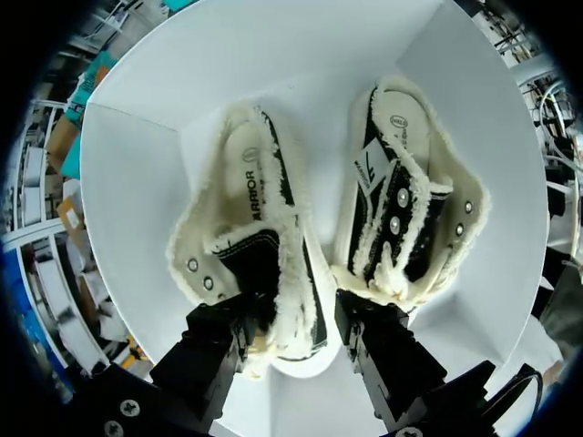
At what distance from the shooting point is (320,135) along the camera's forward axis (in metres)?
0.176

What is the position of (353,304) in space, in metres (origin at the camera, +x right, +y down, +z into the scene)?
(0.028, 0.040, 0.088)

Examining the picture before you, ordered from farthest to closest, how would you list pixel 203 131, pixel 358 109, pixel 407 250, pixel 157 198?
1. pixel 203 131
2. pixel 358 109
3. pixel 157 198
4. pixel 407 250

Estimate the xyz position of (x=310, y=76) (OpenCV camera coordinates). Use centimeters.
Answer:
(1.4, -16.2, 16.4)

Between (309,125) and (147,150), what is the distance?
16.0cm

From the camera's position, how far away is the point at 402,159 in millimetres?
101

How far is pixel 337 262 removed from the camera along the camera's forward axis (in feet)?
0.584

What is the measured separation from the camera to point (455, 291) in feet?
0.637

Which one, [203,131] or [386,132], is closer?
[386,132]

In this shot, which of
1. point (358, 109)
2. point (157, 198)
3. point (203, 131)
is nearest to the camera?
point (157, 198)

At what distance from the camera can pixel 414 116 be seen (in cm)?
13.8

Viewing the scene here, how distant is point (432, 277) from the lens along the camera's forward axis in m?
0.117

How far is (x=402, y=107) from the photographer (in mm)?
138

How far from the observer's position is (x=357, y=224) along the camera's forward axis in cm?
15.8

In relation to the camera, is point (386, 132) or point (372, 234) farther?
point (372, 234)

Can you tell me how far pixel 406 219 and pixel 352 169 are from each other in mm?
76

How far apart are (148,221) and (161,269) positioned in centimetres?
4.0

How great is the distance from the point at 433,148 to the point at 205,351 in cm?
21.6

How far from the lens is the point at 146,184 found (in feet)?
0.404

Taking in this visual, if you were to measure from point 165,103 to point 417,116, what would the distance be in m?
0.240

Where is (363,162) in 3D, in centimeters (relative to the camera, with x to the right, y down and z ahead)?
(5.3, -5.0, 14.4)

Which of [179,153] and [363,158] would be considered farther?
[179,153]

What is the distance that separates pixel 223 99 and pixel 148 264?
0.575ft
